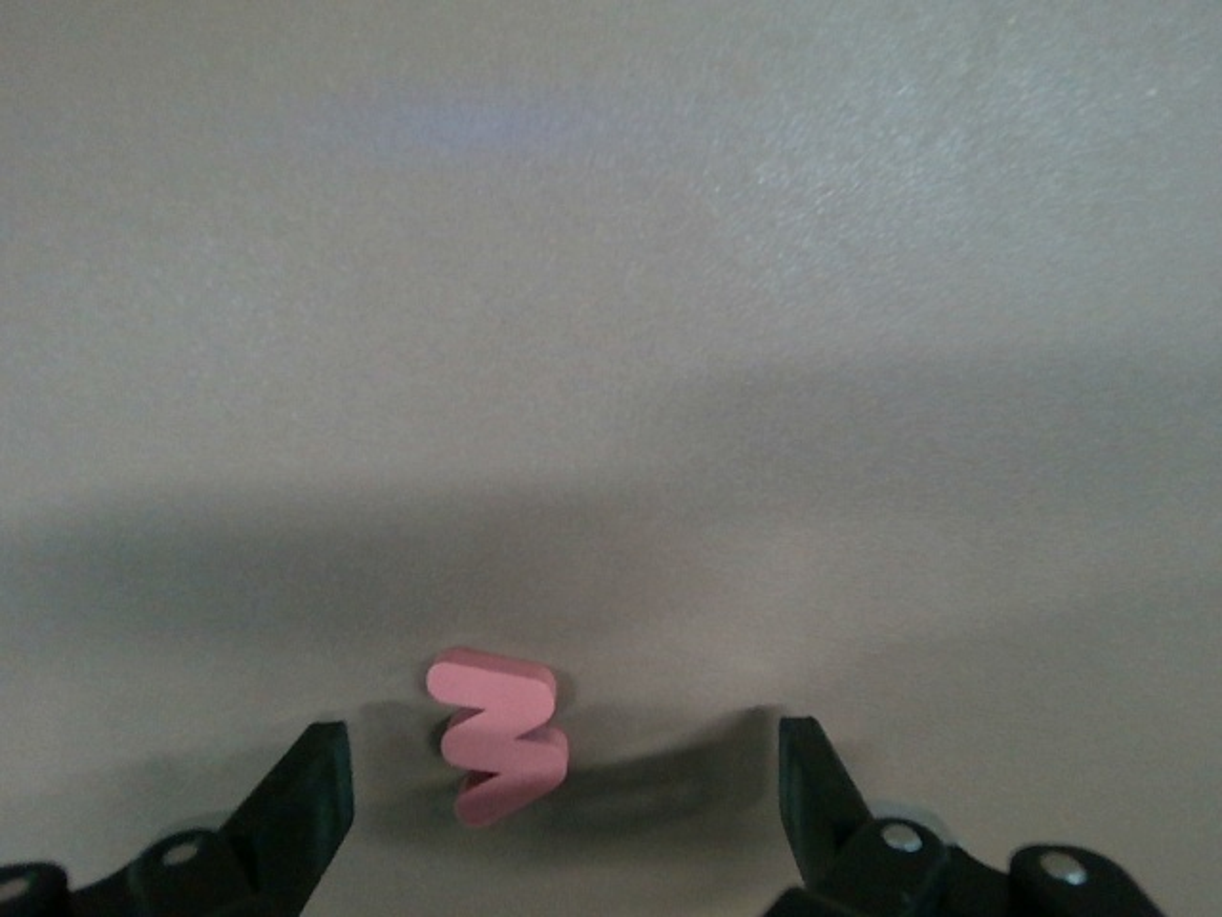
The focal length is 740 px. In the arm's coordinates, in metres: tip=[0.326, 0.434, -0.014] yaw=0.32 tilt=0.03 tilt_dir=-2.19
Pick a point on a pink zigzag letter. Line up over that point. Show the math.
Pink zigzag letter: pixel (497, 734)
Where the gripper would land: (566, 730)
Error right in the image ~ -0.012 m
Error up in the image ~ 0.007 m
Image right, in the arm's axes = (cos(yaw), sin(yaw)) = (cos(0.32), sin(0.32)) = (0.949, 0.315)
Image up, in the arm's axes = (-sin(yaw), cos(yaw)) = (-0.315, 0.949)
Move = error right * image right + error up * image up = -0.012 * (0.949, 0.315) + 0.007 * (-0.315, 0.949) = (-0.014, 0.003) m
Target = tip + move = (0.326, 0.434) + (-0.014, 0.003) = (0.312, 0.437) m
Length of the move = sqrt((-0.014)**2 + 0.003**2) = 0.014 m
Lined up to begin with (within 0.02 m)? 0.014 < 0.02, so yes
